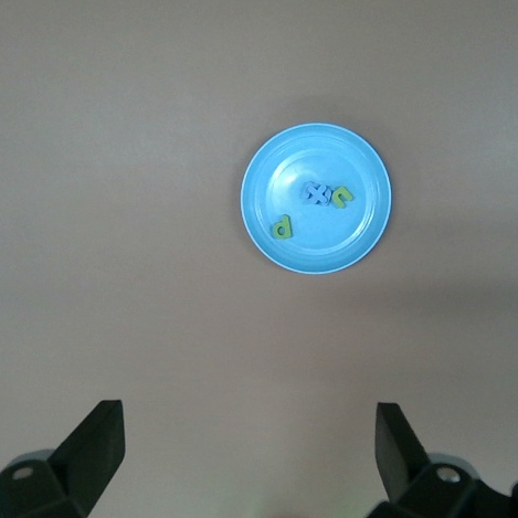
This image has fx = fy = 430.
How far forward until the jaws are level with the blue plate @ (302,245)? 443 millimeters.
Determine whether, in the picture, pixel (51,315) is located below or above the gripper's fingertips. Above.
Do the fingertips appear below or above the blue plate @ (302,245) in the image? Below.
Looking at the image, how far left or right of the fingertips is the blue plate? Right 46 millimeters.
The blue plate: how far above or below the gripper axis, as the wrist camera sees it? Up 51 millimeters.
